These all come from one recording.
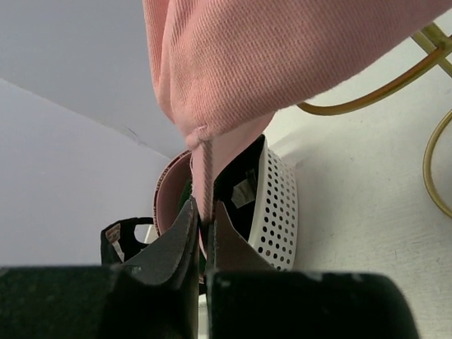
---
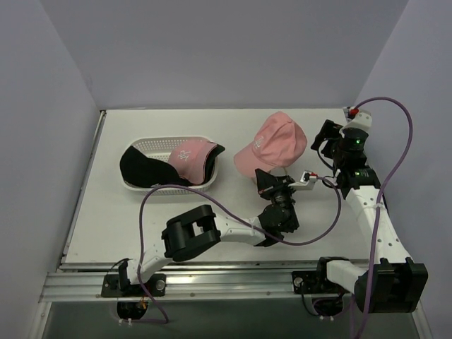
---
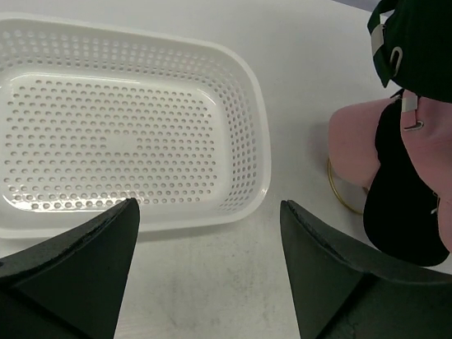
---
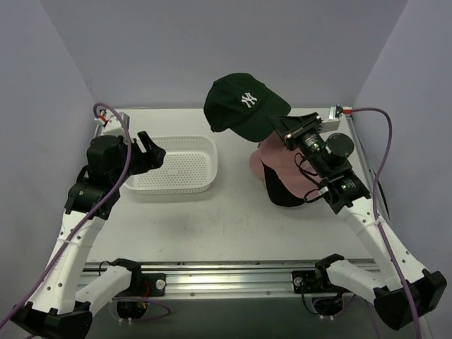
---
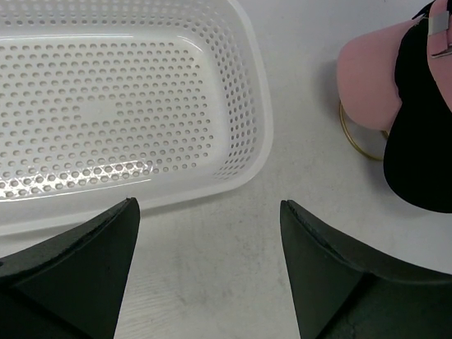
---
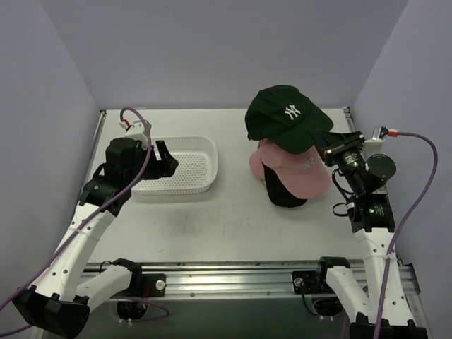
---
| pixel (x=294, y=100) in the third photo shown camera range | 0.58m |
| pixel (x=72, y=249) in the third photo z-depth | 0.09m |
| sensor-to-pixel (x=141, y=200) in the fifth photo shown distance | 0.31m |
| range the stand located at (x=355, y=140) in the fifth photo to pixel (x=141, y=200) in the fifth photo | 0.36m |
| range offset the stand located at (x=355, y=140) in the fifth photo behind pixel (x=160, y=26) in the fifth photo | 0.11m |
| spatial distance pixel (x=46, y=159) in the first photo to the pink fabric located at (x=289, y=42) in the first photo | 0.83m |
